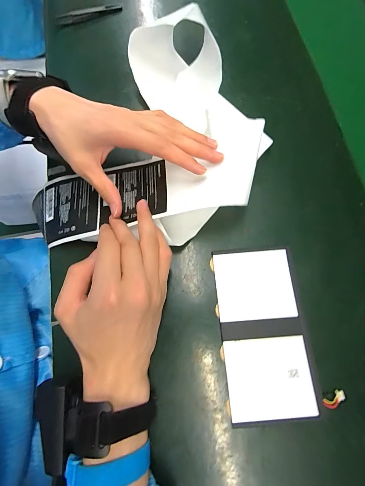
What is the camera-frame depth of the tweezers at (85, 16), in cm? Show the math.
Edge pixels: (55, 22), (122, 5)
True span across the line of sight ~ 10.8 cm
Apparent span = sqrt((122 - 55)**2 + (22 - 5)**2) = 69 px
Focal length ~ 250 px
Distance = focal length * true span / apparent span = 250 * 10.8 / 69 = 39.1 cm
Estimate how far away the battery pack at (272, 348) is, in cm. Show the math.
Edge pixels: (249, 251), (276, 420)
True span across the line of sight ~ 18.0 cm
Apparent span = sqrt((276 - 249)**2 + (420 - 251)**2) = 171 px
Distance = focal length * true span / apparent span = 250 * 18.0 / 171 = 26.3 cm
